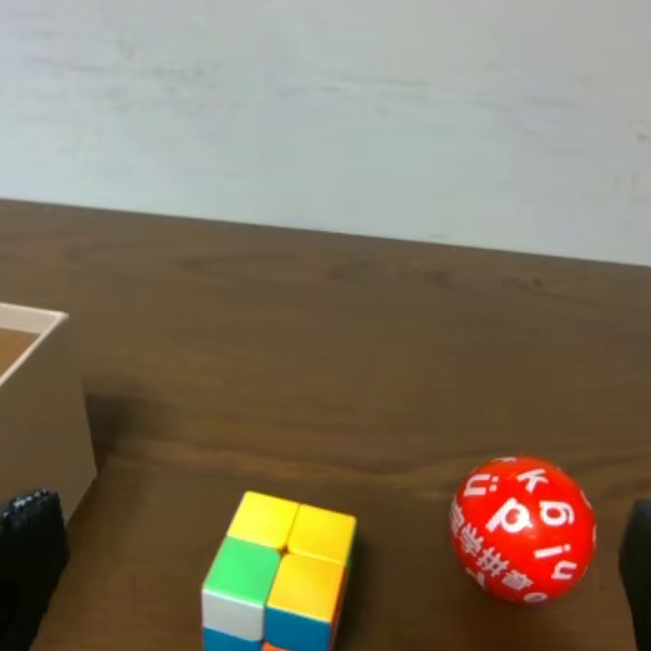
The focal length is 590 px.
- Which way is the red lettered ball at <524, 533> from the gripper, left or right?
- right
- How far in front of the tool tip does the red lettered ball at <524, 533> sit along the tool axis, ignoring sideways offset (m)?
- 0.112 metres
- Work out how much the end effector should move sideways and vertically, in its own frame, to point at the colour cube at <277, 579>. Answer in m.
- left by 0.021 metres; down by 0.104 metres
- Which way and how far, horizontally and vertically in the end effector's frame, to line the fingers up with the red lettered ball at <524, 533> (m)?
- right by 0.077 metres; down by 0.107 metres
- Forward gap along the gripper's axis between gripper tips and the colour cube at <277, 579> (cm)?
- 8.6 centimetres
